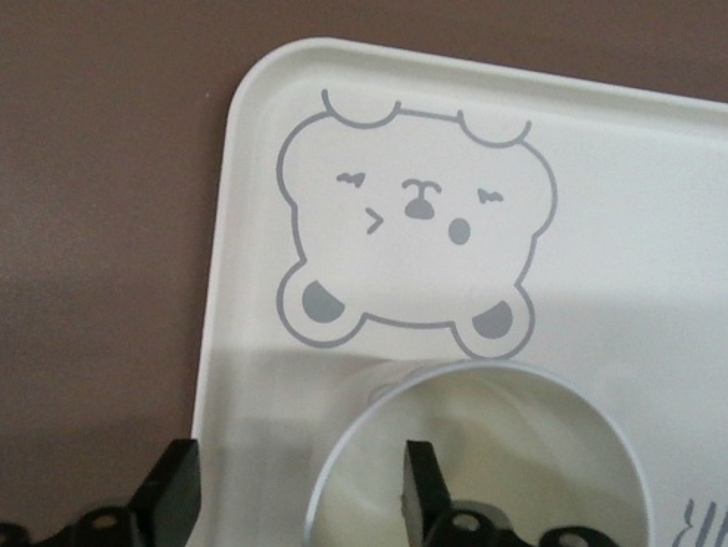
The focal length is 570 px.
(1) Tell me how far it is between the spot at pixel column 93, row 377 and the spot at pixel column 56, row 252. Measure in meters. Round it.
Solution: I'd say 0.04 m.
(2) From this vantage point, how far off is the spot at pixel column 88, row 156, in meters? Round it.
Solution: Maybe 0.19 m.
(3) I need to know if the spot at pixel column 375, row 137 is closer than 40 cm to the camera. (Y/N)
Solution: Y.
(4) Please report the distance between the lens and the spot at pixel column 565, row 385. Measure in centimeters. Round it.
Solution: I'd estimate 17 cm.
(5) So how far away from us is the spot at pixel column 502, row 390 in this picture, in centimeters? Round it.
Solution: The depth is 19 cm.
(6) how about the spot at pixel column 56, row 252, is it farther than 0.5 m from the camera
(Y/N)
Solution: N.
